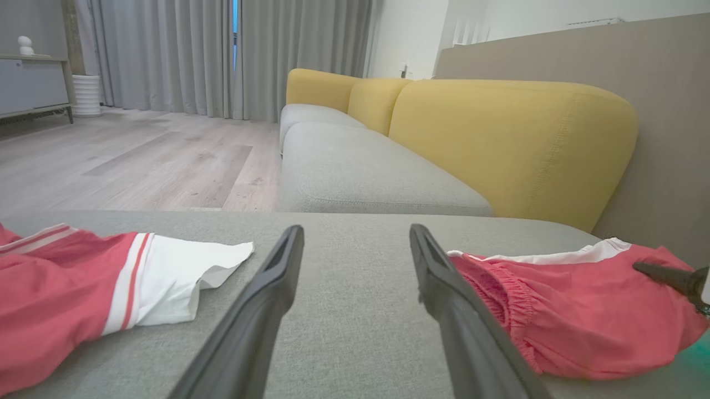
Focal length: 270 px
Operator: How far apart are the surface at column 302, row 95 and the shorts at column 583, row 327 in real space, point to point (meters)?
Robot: I'd say 2.780 m.
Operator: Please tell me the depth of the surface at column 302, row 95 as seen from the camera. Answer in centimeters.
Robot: That's 260.9 cm.
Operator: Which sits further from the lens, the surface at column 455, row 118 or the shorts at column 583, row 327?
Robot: That's the surface at column 455, row 118.
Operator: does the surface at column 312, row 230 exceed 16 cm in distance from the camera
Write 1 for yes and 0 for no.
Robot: 1
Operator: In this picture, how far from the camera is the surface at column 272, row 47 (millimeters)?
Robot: I'd say 3143 mm.
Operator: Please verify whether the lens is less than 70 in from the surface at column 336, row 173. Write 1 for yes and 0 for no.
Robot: 1
